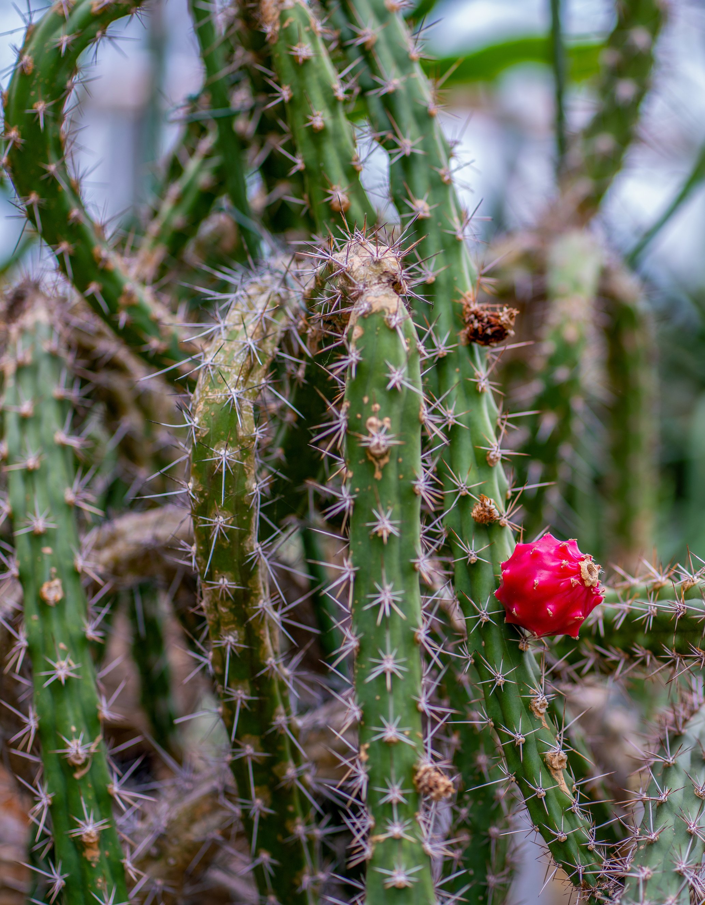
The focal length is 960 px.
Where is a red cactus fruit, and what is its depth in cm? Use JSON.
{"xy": [549, 586], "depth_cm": 34.3}
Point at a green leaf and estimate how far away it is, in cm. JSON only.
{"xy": [516, 56], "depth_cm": 69.3}
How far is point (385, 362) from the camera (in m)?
0.346
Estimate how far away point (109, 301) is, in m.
0.437
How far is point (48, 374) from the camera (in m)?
0.445
